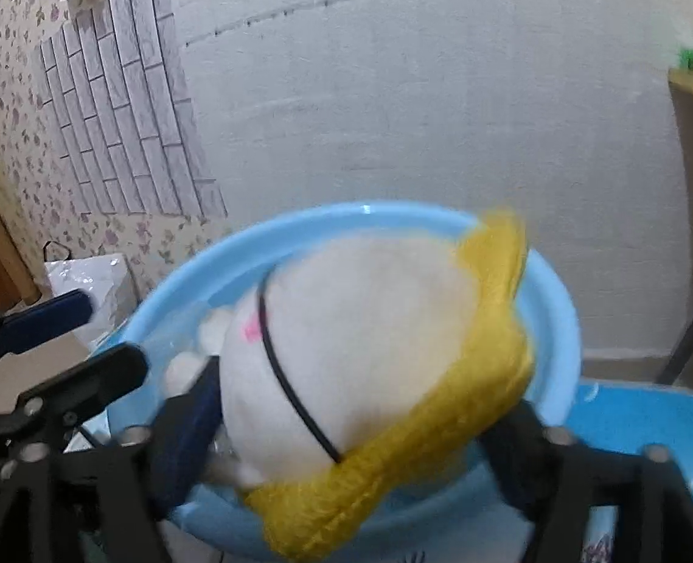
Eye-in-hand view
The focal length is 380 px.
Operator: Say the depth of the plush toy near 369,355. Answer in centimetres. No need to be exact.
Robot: 9 centimetres
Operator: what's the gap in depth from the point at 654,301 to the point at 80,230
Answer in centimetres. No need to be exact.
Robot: 47 centimetres
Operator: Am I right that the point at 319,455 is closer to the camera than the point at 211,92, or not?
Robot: yes
